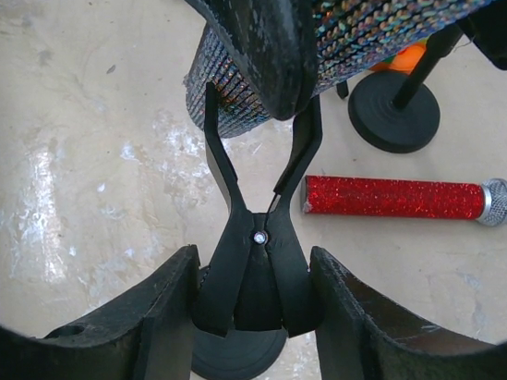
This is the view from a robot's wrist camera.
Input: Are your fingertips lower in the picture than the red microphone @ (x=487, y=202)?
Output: Yes.
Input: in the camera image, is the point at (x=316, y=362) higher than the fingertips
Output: No.
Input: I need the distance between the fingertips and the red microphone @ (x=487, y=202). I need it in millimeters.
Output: I estimate 348 mm.
